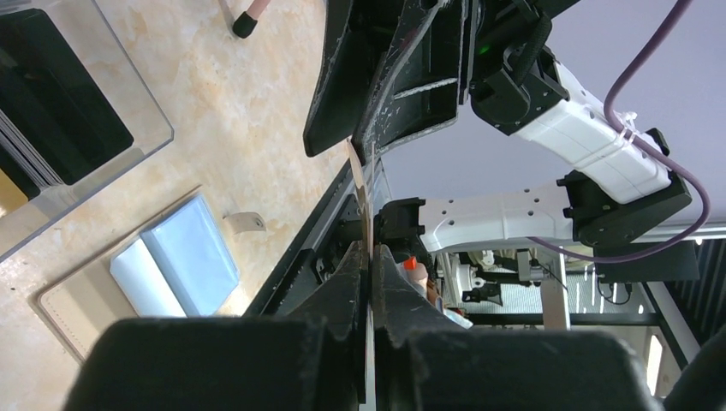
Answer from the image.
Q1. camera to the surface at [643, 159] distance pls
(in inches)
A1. About 14.5 inches.

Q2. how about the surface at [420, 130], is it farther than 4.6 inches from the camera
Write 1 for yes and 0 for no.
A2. 1

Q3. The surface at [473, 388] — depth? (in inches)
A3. About 1.2 inches.

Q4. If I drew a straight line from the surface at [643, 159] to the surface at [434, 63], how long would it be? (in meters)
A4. About 0.298 meters.

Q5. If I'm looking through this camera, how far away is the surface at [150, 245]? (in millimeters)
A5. About 282 millimeters.

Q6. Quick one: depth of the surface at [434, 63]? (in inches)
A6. About 7.8 inches.

